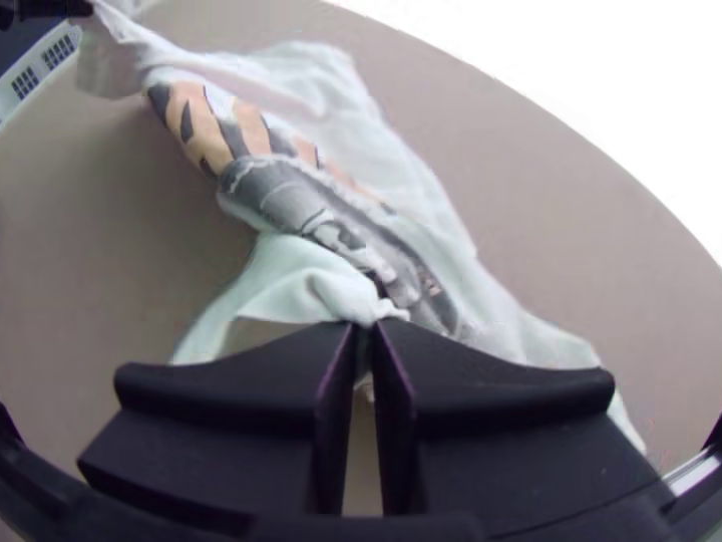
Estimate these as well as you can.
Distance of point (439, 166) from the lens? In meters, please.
roughly 0.327 m

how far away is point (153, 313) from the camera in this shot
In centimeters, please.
roughly 26.7 cm

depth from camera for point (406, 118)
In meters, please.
roughly 0.348 m

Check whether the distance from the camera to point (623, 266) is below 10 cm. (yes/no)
no

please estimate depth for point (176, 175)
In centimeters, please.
roughly 31.4 cm

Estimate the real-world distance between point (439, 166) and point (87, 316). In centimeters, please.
roughly 38.8 cm

